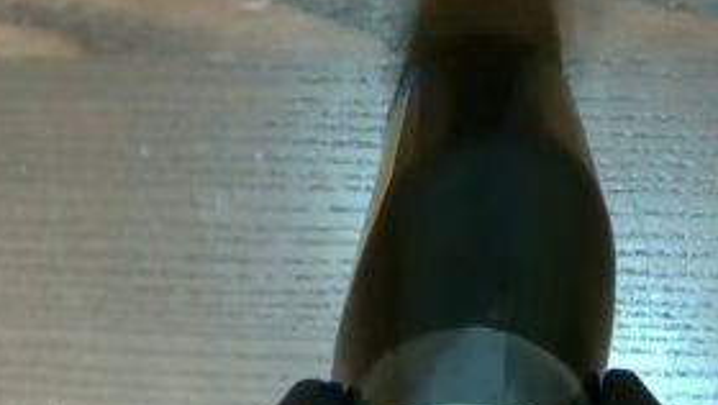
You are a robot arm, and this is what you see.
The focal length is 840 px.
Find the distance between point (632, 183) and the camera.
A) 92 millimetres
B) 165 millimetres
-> B
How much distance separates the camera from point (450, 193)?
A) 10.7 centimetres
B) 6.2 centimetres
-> A
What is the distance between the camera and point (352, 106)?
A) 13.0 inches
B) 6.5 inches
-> B
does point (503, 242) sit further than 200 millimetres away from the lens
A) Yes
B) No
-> B
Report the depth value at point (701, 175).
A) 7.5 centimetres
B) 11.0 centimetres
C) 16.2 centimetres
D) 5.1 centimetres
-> C
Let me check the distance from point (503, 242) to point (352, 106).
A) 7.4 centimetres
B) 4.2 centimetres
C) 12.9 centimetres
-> A
